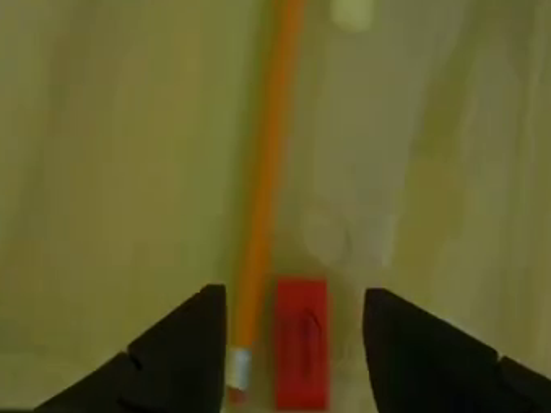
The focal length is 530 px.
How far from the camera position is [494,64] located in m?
0.224

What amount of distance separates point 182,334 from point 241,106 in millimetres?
137

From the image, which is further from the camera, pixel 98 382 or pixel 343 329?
pixel 343 329

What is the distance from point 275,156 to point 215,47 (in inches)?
1.91

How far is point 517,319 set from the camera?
0.209 m

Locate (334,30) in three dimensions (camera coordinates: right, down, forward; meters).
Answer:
(0.023, -0.071, 0.216)

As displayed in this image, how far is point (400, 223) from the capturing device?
211mm

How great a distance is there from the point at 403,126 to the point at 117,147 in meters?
0.114

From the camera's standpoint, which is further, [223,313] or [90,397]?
[223,313]

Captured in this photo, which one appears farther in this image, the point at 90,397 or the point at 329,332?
the point at 329,332

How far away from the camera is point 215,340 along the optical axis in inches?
3.30

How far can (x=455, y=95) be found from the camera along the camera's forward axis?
0.723 feet

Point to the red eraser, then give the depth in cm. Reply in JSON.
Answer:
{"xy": [299, 345], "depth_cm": 19.0}

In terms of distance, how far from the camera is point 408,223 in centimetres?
21.1

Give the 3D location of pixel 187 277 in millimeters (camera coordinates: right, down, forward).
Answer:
(-33, 26, 193)

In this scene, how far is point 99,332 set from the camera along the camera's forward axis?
0.618 ft

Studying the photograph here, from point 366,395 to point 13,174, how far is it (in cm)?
15.6

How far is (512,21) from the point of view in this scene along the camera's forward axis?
8.93 inches

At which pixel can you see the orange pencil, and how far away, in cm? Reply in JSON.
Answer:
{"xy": [264, 173], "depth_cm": 20.3}
